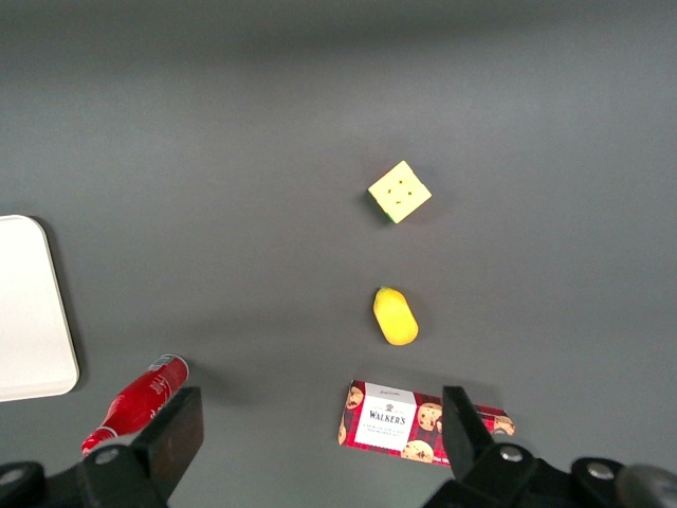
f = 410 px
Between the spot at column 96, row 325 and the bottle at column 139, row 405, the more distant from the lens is the spot at column 96, row 325.
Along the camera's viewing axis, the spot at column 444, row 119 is 548 mm out.
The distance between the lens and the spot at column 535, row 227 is 571 mm.
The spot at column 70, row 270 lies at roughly 579 mm from the camera.
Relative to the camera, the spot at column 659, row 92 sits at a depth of 544 mm.
